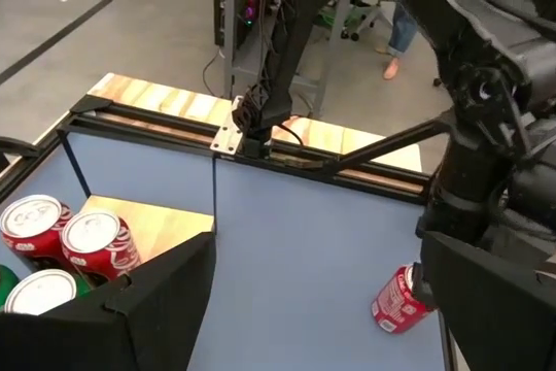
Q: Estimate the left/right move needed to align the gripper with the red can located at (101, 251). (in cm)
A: left by 20.3 centimeters
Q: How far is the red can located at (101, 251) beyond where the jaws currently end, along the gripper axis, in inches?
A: 7.9 inches
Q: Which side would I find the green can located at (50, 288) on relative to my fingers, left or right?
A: left
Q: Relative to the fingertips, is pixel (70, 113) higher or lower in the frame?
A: higher
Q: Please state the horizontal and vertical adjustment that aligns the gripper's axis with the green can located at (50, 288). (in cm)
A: left by 22.9 centimeters, down by 13.4 centimeters
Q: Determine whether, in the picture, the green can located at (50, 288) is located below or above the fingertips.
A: below
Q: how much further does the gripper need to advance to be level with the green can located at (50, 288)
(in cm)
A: 15.7 centimeters
